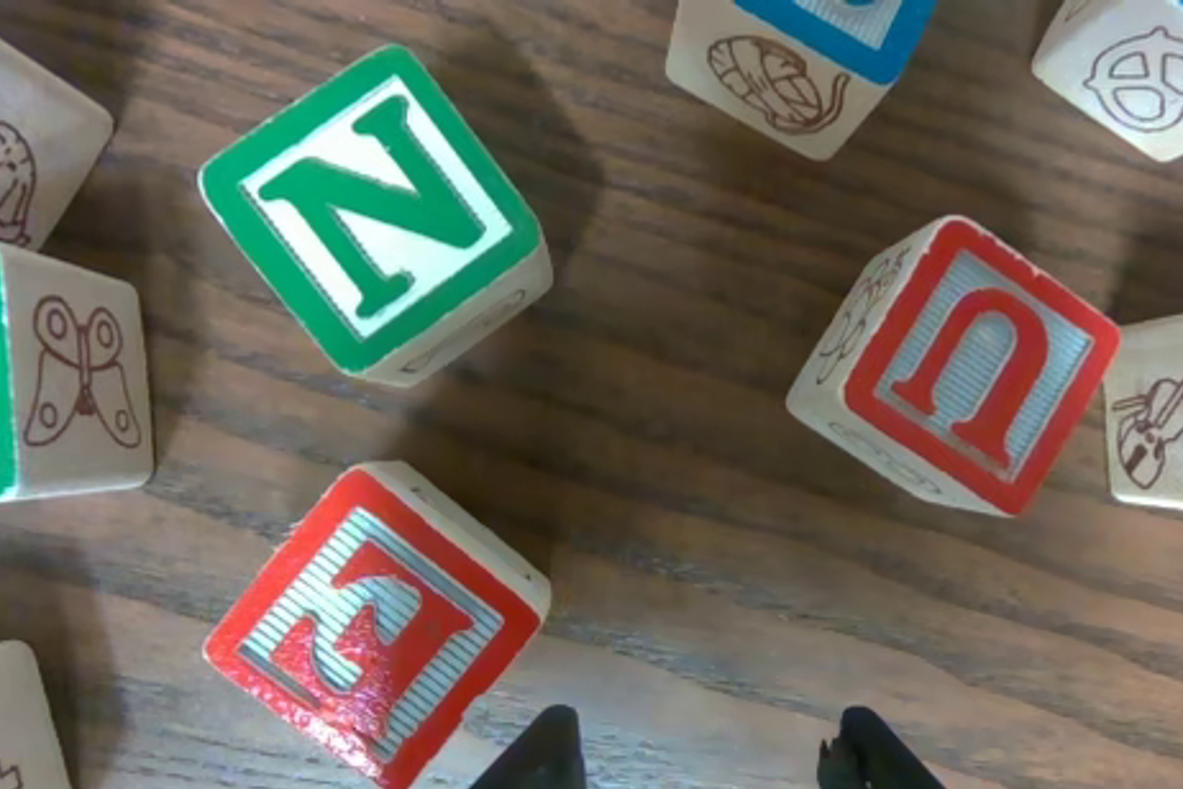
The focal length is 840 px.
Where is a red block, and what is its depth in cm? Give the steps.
Pixel: (375, 654)
Edges: (282, 543), (475, 700)
Size in pixels = √((475 - 282)² + (700 - 543)²) = 249 px
Real size ≈ 2.9 cm
Distance from the camera = focal length × real size / size in pixels = 840 × 2.9 / 249 = 9.8 cm
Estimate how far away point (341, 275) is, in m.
0.097
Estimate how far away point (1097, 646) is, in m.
0.144
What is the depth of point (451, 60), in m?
0.127
